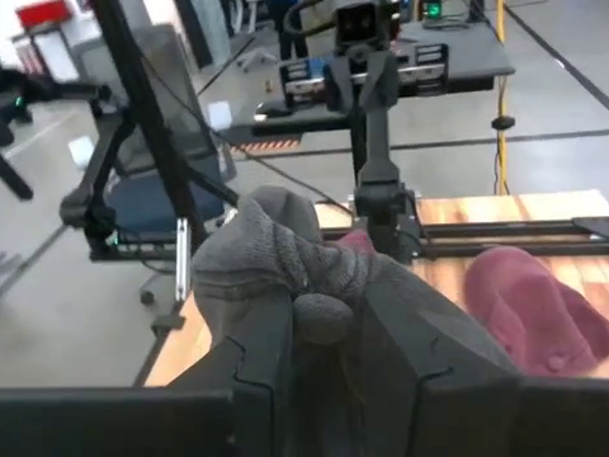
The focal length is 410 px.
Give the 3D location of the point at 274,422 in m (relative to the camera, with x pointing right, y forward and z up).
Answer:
(-0.005, 0.062, -0.030)

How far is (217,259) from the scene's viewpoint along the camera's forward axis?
11.6cm

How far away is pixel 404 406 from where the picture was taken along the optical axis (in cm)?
7.0

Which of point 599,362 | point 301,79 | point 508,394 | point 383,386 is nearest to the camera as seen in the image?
point 508,394

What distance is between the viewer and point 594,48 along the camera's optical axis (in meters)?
3.605

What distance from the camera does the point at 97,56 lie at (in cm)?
161.8

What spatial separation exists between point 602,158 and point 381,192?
2.323m

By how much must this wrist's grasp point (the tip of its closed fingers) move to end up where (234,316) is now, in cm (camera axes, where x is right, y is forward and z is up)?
(-2.4, 0.5, -0.5)

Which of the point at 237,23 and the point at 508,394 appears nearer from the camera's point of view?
the point at 508,394

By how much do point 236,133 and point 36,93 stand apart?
26.84 inches

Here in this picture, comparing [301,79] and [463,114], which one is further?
[463,114]

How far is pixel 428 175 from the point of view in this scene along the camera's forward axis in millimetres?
2503

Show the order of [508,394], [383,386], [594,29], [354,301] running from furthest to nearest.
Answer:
1. [594,29]
2. [354,301]
3. [383,386]
4. [508,394]

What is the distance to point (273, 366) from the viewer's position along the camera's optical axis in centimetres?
6.4

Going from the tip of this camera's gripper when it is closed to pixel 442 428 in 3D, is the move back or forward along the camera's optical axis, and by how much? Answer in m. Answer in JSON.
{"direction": "back", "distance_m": 0.051}

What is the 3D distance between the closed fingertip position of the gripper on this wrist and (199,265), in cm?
3.8

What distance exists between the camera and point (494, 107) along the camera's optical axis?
3083mm

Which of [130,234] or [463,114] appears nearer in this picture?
[130,234]

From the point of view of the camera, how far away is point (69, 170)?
3.485 m

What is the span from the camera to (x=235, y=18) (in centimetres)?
505.2

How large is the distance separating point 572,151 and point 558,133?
226 mm

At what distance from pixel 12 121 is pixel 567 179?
98.72 inches

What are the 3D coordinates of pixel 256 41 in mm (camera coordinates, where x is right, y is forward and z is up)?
(-580, 4934, 2256)

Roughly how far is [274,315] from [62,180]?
3865 millimetres

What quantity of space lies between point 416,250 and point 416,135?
7.852 ft

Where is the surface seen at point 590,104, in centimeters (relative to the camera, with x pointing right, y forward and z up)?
(192.6, 286.7, 83.4)

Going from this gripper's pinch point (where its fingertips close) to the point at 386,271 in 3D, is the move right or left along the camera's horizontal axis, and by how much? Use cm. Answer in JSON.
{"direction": "right", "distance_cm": 1.9}
